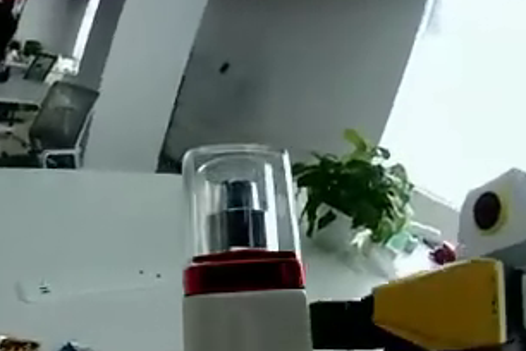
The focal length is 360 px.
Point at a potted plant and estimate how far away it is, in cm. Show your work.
Location: (356, 188)
Opposite edges: (326, 155), (383, 244)
Size in pixels = √((383 − 326)² + (244 − 155)²) = 106 px
True size ≈ 31.9 cm
Depth = focal length × true size / size in pixels = 360 × 31.9 / 106 = 108.3 cm
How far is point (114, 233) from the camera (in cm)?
76.2
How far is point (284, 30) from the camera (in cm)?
298.9
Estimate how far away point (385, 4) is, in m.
2.369
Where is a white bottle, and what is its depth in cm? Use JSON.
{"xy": [244, 305], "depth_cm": 9.5}
